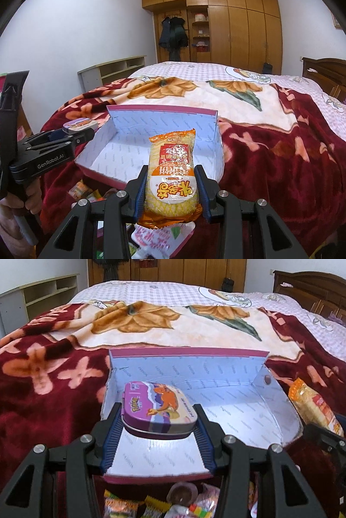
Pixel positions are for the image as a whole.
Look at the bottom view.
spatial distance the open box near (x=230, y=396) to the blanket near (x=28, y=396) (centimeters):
38.1
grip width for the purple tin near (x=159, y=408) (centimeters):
4.7
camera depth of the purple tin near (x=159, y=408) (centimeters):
10.1
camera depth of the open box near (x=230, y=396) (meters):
0.278
